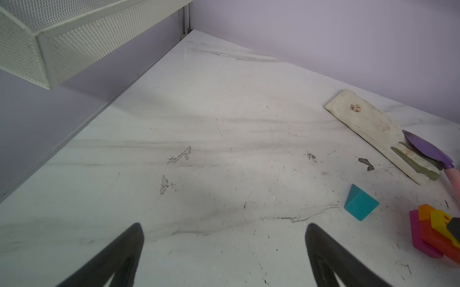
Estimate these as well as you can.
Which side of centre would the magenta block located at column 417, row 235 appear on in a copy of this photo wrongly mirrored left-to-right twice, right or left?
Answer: right
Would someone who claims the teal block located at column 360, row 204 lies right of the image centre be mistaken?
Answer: no
